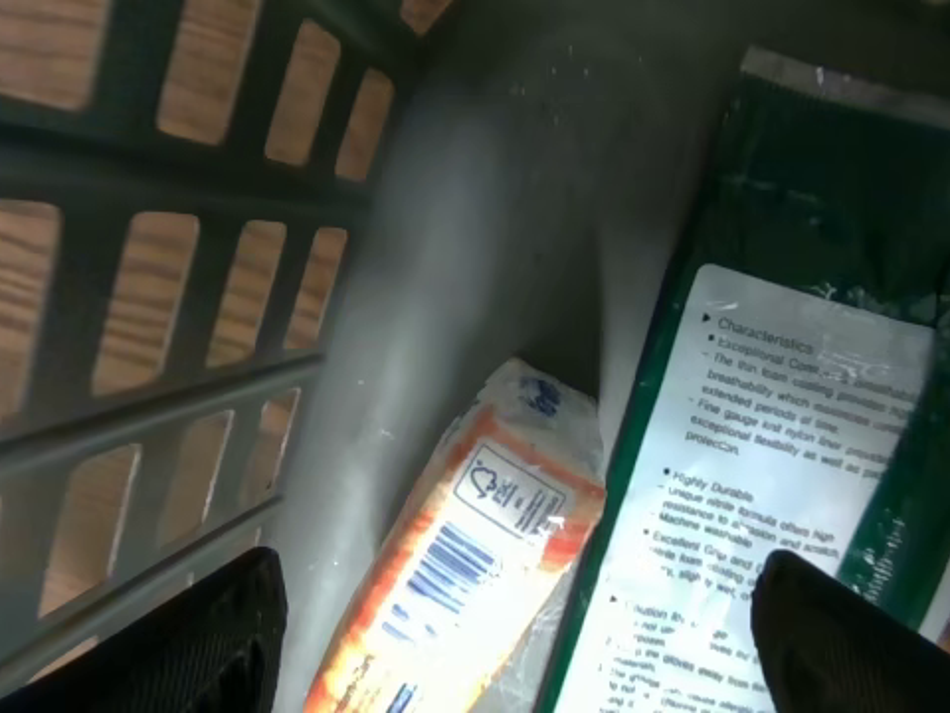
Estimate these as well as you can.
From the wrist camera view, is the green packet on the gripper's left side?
No.
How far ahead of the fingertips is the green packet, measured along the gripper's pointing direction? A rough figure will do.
About 59 mm.
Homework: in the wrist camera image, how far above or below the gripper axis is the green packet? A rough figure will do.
Up: 32 mm.
